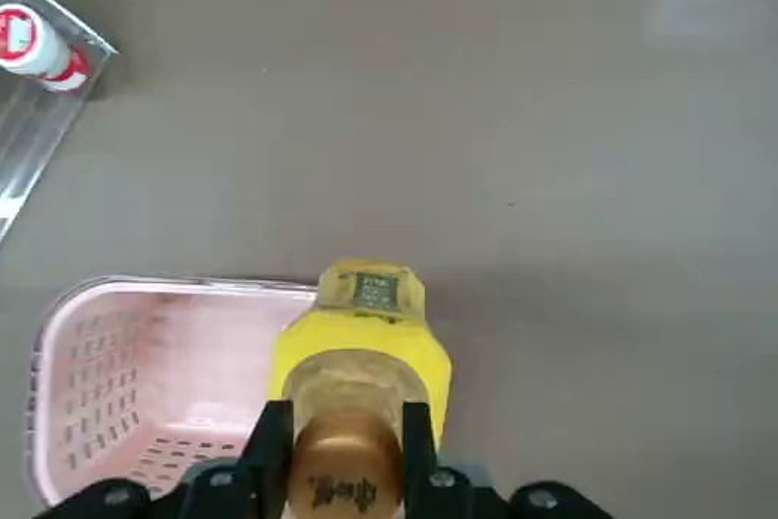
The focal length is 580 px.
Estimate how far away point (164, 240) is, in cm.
61.3
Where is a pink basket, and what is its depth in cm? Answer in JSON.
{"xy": [154, 369], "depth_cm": 60.0}
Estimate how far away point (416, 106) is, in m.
0.63
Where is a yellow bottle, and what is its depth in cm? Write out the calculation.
Pixel: (362, 355)
Edge pixels: (271, 390), (445, 412)
Size in the image = √((445 - 271)² + (412 - 390)²) = 175 px
True size ≈ 5.6 cm
Depth = focal length · true size / size in the image = 580 · 5.6 / 175 = 18.6 cm
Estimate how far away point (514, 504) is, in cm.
10.5
